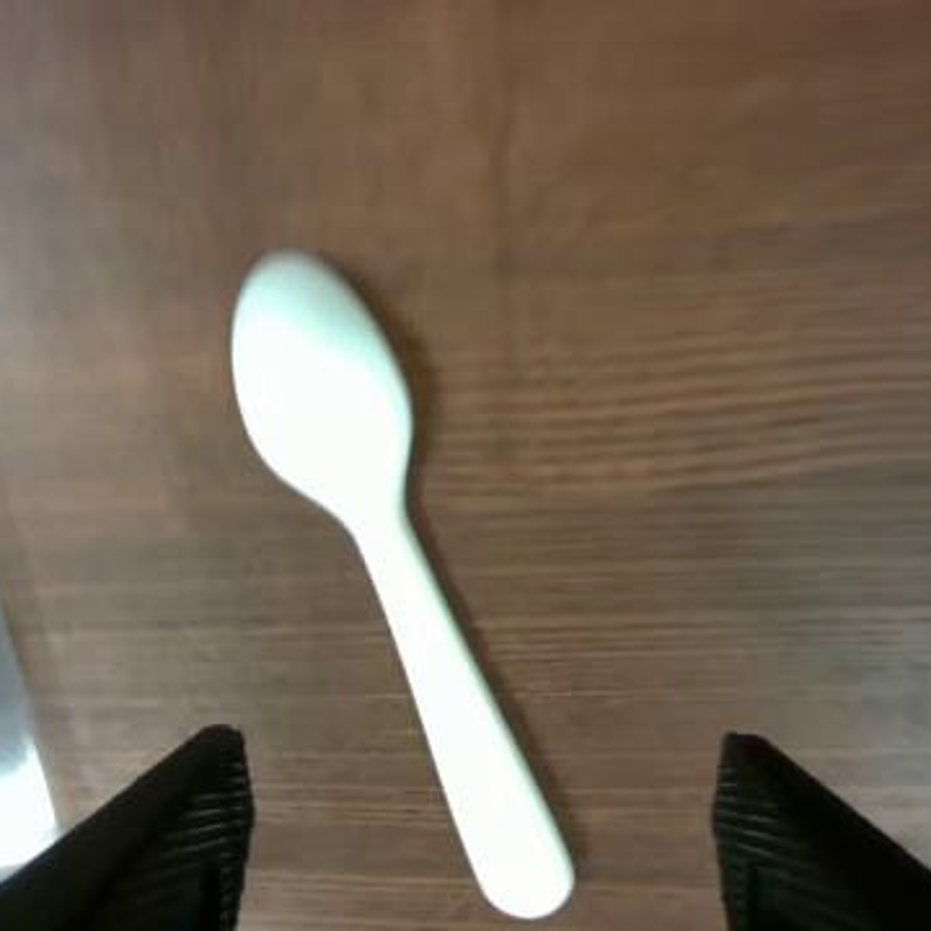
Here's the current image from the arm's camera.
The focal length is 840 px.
Relative to the end effector, the spoon near (319, 376) falls on the left.
The camera's distance to the spoon near (319, 376) comes out to 17.2 cm.
